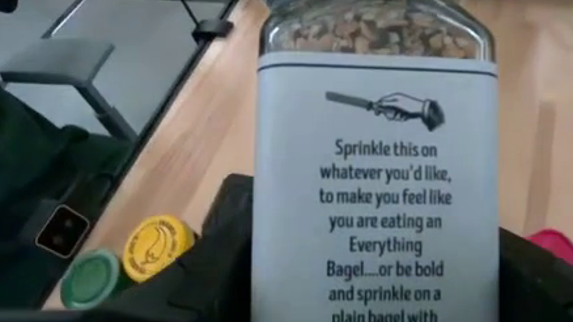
Measured from the camera, the spot at pixel column 432, row 212 is 2.8 in away.
Out of the spot at pixel column 33, row 219 and the spot at pixel column 15, row 216, the one further from the camera is the spot at pixel column 15, row 216.
When the spot at pixel column 100, row 15 and the spot at pixel column 419, row 316 are compared by camera distance, the farther is the spot at pixel column 100, row 15.
The distance between the lens and the spot at pixel column 216, row 214 is 13.5 in.
From where the picture was taken, the spot at pixel column 164, row 32 is about 78.8 in away.
A string stretched from the spot at pixel column 164, row 32 to the spot at pixel column 15, row 216 would measure 63.1 in.
